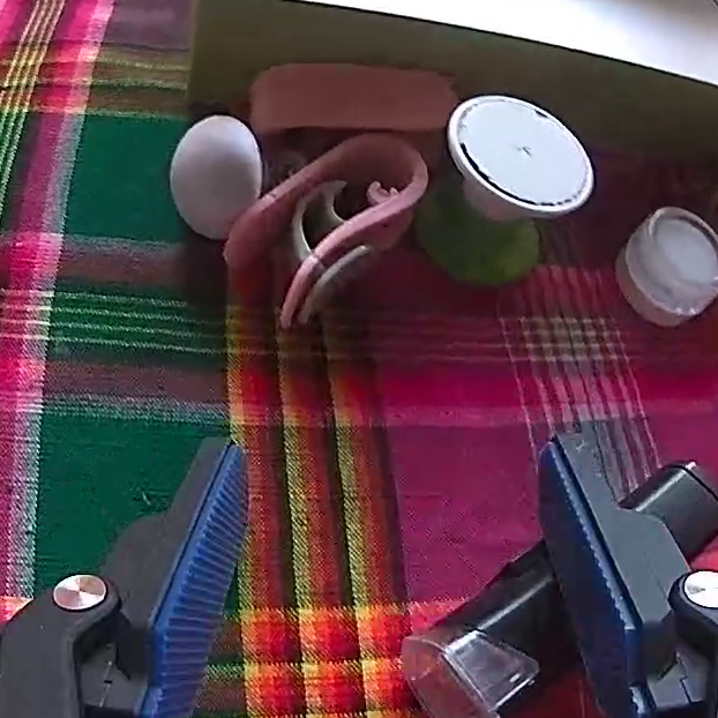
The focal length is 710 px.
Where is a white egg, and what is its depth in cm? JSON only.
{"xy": [219, 158], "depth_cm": 13.9}
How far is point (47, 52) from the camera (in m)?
0.17
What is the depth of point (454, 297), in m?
0.16
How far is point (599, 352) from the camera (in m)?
0.17
